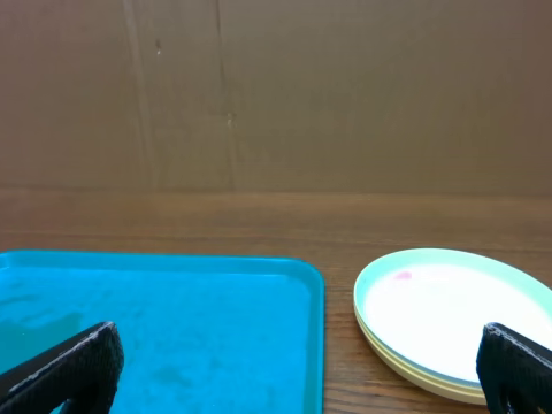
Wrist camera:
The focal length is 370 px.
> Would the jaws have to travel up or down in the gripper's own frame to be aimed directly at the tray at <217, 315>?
For pointing at the tray at <217, 315>, the required vertical shift in the gripper frame is down.
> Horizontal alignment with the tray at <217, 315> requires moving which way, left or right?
With the gripper as reference, the tray at <217, 315> sits to the left.
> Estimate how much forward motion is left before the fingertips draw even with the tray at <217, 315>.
For the fingertips to be even with the tray at <217, 315>, the arm must advance 214mm.
